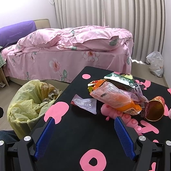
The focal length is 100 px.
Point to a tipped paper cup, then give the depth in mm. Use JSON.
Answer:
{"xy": [156, 108], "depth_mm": 279}

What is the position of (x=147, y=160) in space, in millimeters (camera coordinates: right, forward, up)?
(42, 43, -49)

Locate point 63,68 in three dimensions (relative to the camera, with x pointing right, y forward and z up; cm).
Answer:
(-16.0, 73.1, 12.8)

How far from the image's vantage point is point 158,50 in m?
1.681

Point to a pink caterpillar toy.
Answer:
(125, 118)

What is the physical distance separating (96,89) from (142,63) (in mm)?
2216

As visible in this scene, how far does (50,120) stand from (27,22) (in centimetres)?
244.0

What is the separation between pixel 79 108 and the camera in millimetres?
296

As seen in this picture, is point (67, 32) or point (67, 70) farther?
point (67, 32)

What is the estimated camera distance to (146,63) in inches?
76.89

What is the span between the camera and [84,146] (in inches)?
7.72

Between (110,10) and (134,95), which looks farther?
(110,10)

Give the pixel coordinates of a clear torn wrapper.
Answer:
[86,104]

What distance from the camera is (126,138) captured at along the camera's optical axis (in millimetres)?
76

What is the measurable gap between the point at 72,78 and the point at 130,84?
0.548 metres

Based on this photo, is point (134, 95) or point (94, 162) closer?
point (94, 162)

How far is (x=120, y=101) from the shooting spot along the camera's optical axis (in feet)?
0.657

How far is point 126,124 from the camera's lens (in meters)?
0.234

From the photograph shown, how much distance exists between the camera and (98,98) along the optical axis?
239 mm

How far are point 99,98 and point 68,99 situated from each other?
12.9 cm
